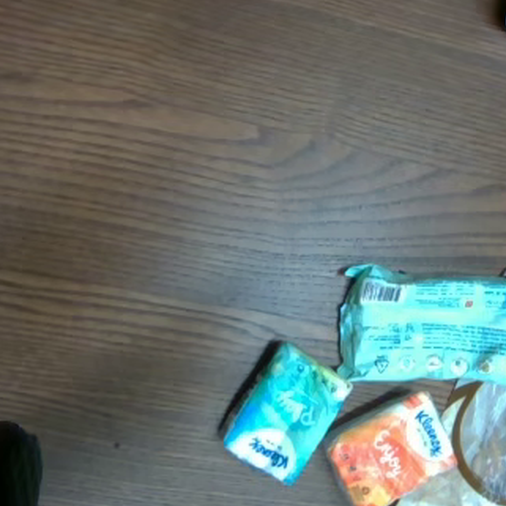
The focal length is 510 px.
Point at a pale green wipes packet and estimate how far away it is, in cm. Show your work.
Position in the image: (429, 328)
Edge pixels: (428, 376), (432, 279)
Apparent size = √((432 - 428)² + (376 - 279)²) = 97 px
Real size ≈ 6.4 cm
Distance = focal length × real size / apparent size = 510 × 6.4 / 97 = 33.6 cm
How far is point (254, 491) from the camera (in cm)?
33.5
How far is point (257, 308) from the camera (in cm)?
33.8
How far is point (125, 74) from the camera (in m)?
0.328
